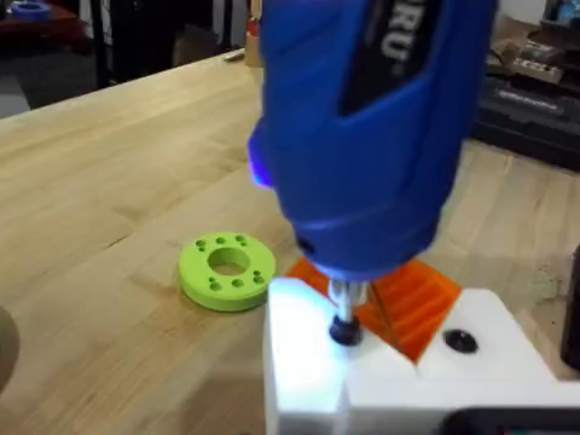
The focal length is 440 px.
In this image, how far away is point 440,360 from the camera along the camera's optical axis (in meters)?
0.09

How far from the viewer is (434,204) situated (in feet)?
0.28

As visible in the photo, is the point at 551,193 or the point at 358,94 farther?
the point at 551,193

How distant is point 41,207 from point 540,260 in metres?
0.51

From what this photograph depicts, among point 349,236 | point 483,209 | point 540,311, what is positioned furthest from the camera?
point 483,209

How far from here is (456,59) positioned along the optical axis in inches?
2.73

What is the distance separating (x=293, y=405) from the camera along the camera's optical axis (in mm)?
86

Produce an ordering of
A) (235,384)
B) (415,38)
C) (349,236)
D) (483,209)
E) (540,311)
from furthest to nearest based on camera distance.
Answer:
(483,209), (540,311), (235,384), (349,236), (415,38)

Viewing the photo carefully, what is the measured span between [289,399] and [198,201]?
397mm

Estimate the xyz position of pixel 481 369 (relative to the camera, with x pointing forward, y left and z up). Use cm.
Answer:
(8.9, -3.7, -3.0)

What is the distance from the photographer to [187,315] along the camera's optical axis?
1.137 ft

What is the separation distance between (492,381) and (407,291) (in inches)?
1.52

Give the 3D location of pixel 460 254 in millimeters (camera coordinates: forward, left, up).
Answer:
(465, -173, -38)

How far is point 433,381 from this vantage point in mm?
83

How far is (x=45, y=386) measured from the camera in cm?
28.2

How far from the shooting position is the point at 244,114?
2.175 ft

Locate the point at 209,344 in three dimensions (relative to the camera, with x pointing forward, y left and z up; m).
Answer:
(0.330, 0.061, -0.097)

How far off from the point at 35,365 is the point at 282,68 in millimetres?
305

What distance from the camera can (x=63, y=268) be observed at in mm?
363

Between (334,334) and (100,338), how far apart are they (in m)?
0.27

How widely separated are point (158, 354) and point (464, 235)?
0.34 meters

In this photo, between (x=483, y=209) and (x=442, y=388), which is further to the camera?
(x=483, y=209)
